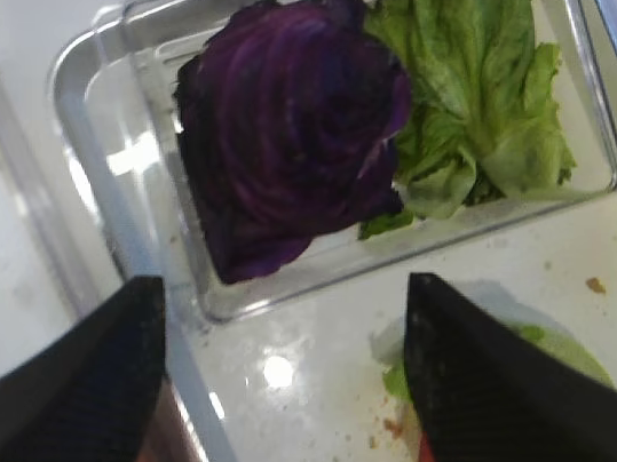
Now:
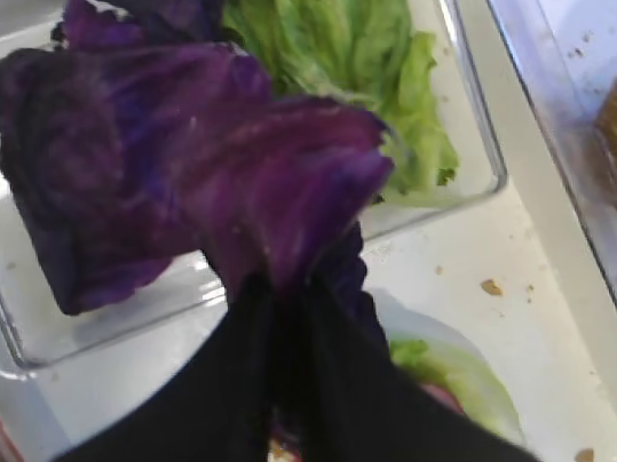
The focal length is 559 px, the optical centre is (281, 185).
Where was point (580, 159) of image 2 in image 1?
out of view
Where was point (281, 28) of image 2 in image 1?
[418, 37]
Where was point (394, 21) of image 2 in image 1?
[522, 33]
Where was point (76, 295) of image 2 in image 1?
[232, 267]
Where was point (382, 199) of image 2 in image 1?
[504, 195]
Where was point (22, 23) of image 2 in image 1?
[193, 28]
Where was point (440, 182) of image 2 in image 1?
[558, 180]
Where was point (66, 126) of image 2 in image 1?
[241, 114]
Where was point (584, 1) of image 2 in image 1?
out of view
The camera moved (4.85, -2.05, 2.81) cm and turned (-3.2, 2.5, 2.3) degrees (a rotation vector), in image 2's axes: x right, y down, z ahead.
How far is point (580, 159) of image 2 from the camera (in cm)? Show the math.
Same point in image 1: out of view, so can't triangulate
Depth by eye ≈ 26.9 cm
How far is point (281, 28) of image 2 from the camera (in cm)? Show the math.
Same point in image 1: (418, 37)
Lens distortion: small
Corrected for the turn = (418, 37) rotated by (3.2, -2.5, -2.3) degrees = (388, 0)
Shift in x = 388 − 281 = 107 px
Pixels from centre = 388 − 281 = 107 px
Depth = (focal length × move right − pixels from centre × move ahead) ÷ shift = (559 × 4.85 − 107 × 2.81) ÷ 107 = (2711.15 − 300.67) ÷ 107 = 2410.48 ÷ 107 = 22.5 cm
